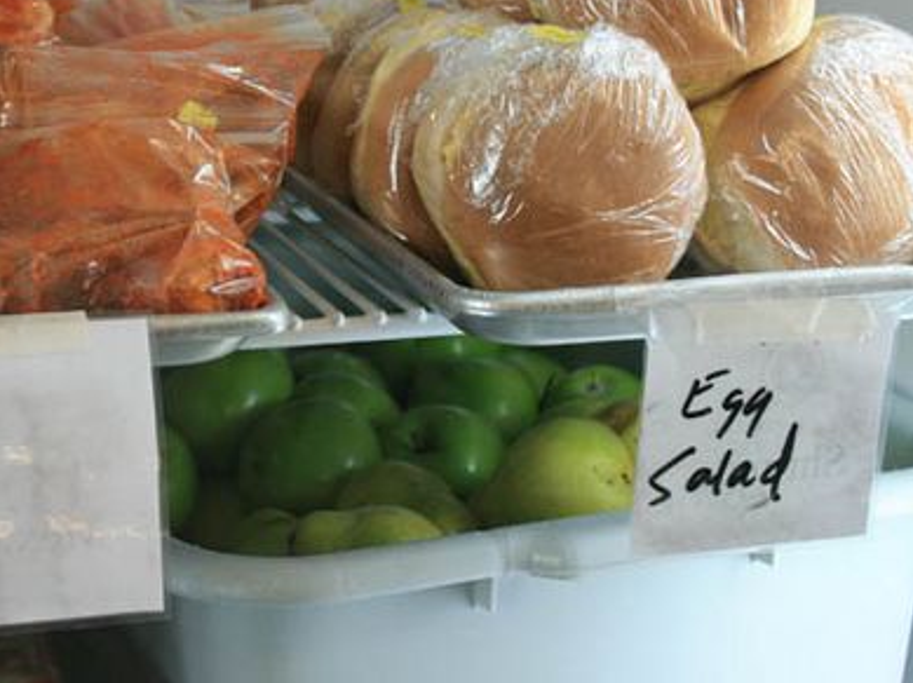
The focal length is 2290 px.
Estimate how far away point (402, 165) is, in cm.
95.4
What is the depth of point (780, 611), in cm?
99.1
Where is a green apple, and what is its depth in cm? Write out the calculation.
Position in the image: (557, 475)
Edges: (470, 503), (627, 454)
Size in the image = √((627 - 470)² + (503 - 454)²) = 164 px
Physical size ≈ 7.2 cm
Distance from the camera = focal length · physical size / size in the image = 2290 · 7.2 / 164 = 100.5 cm
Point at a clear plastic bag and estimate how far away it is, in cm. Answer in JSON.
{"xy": [80, 226], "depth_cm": 81.5}
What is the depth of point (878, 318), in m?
0.886
